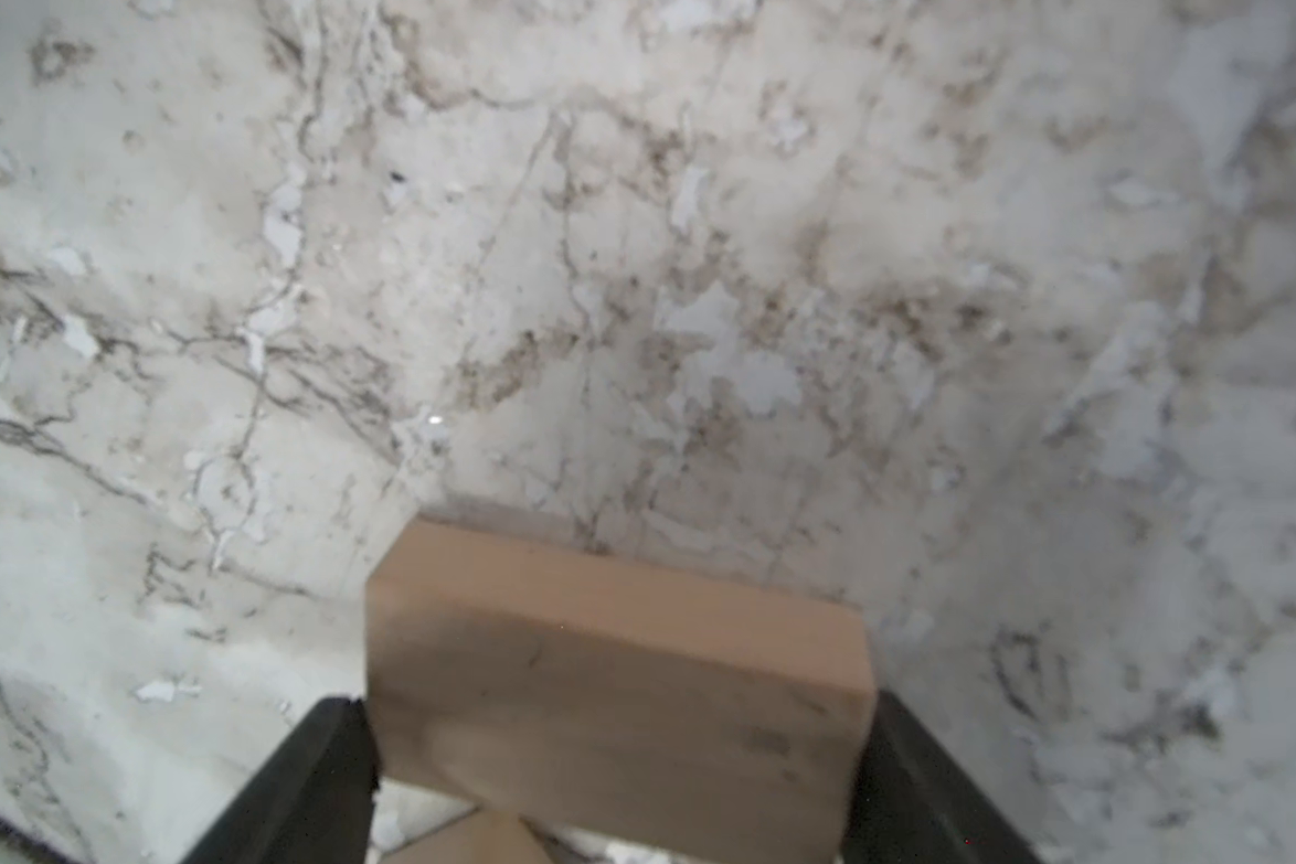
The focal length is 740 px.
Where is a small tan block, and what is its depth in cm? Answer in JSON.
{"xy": [649, 704], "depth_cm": 8.3}
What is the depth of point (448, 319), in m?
0.092
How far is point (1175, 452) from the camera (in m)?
0.080
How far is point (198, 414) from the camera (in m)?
0.103
